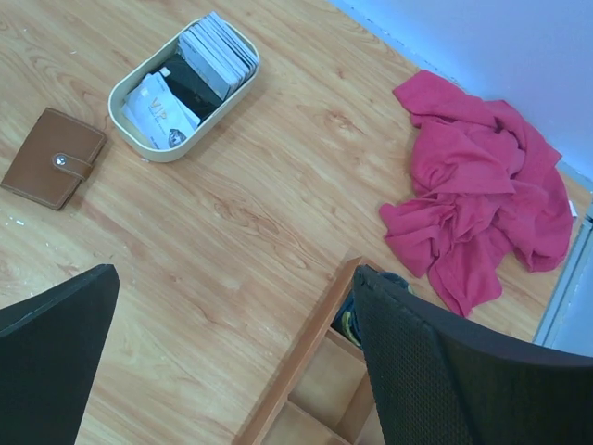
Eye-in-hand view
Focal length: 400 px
Query: Measuring x from the photo's centre, increasing to the left, is the card holder at <131, 134>'s horizontal error negative or positive?
Result: positive
Query: Suppose a robot must pull the card holder at <131, 134>, not push it, so it lines up with the image centre. Which side of the card holder at <131, 134> should the gripper hold, right or left?
Result: right
Query: To spot the wallet at <63, 144> near the end of an edge-to-edge sweep of the photo, should the sweep begin at the right or left edge?
Result: right
